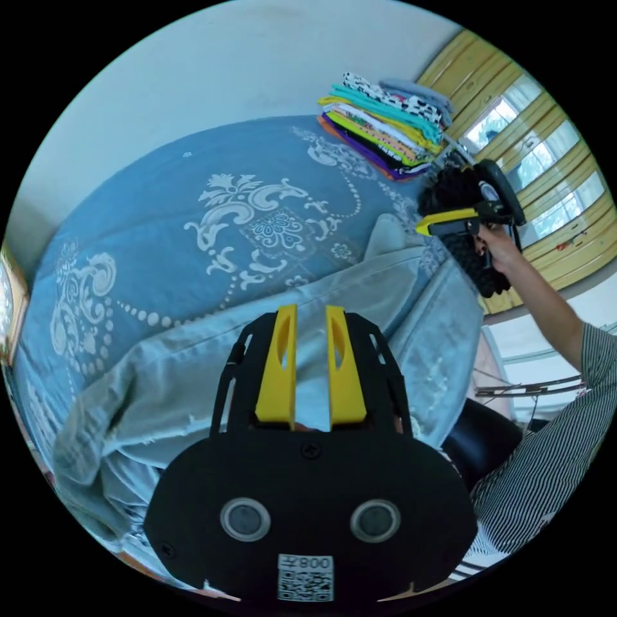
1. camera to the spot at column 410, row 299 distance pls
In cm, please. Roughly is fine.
Approx. 39 cm.
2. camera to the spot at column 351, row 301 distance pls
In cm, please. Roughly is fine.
Approx. 33 cm.
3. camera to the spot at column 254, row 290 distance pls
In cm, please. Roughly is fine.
Approx. 30 cm.
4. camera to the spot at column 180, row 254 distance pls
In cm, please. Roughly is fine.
Approx. 27 cm.
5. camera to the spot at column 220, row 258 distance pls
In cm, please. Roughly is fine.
Approx. 29 cm.
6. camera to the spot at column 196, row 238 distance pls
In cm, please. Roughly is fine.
Approx. 29 cm.
